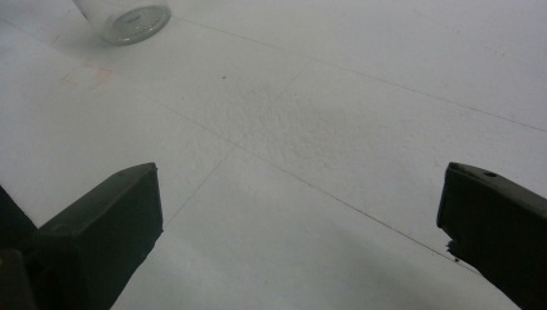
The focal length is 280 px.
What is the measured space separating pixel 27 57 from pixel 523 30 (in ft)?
1.417

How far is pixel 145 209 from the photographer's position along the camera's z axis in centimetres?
7.8

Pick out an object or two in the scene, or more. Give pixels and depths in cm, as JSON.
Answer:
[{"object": "jar", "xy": [123, 18], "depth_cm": 27.5}]

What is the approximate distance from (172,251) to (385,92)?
162mm

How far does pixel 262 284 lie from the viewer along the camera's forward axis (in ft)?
0.432

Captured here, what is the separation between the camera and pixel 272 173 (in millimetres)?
164

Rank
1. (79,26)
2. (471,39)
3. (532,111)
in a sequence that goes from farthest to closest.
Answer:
(79,26) > (471,39) > (532,111)

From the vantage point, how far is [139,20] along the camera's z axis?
28.0 cm

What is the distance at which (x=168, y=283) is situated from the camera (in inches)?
5.45

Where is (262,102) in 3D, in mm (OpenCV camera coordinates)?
(-7, -36, 197)

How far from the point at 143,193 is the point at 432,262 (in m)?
0.124

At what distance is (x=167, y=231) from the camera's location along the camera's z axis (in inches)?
6.05

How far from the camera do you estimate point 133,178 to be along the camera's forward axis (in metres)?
0.075

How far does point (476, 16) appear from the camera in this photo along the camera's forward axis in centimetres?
21.4

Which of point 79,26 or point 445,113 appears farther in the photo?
point 79,26

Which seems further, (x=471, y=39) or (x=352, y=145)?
(x=471, y=39)

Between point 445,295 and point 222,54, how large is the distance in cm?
21.8

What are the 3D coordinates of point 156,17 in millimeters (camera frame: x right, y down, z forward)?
(-117, -138, 281)
